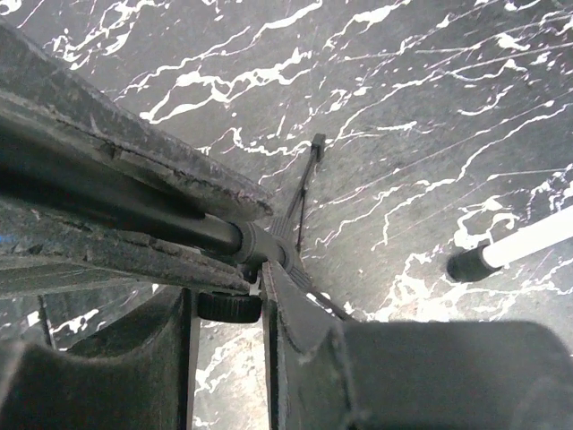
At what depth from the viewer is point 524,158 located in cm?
27.3

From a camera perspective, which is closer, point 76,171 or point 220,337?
point 76,171

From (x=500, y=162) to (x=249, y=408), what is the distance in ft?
0.79

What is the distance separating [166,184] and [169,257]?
1.5 centimetres

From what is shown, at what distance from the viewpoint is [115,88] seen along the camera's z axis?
13.52 inches

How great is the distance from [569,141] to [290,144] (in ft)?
0.62

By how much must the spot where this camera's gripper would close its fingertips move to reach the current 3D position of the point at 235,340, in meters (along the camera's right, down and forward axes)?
(-0.018, 0.070, 0.125)

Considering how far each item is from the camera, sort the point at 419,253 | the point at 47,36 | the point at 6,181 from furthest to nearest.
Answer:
the point at 47,36, the point at 419,253, the point at 6,181

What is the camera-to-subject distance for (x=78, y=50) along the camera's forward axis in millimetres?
362

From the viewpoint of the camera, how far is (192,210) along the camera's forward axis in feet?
0.29

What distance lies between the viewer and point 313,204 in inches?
11.35

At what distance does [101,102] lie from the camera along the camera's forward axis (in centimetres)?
6.8

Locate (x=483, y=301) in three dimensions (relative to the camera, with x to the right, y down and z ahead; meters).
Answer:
(0.126, 0.055, 0.256)

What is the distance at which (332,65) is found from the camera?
0.31m

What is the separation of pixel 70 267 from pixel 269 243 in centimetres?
6.2

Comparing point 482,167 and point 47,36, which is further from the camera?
point 47,36

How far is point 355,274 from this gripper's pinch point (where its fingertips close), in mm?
142

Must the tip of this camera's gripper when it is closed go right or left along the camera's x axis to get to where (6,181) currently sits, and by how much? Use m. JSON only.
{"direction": "left", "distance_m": 0.026}

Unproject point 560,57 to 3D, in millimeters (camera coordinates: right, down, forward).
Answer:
(192, -110, 286)

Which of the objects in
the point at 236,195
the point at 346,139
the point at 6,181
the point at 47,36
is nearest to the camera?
the point at 6,181

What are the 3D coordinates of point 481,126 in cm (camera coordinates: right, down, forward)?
(13.7, -6.2, 28.3)

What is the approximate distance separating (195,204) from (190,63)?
0.29 metres

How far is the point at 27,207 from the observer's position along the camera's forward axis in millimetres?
61

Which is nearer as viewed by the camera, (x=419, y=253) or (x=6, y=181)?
(x=6, y=181)

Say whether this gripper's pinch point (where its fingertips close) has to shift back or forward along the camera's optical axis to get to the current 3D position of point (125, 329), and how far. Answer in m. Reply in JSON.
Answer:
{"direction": "back", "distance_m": 0.073}

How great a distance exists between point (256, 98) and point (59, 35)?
22.6 centimetres

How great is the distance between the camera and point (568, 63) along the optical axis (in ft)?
0.93
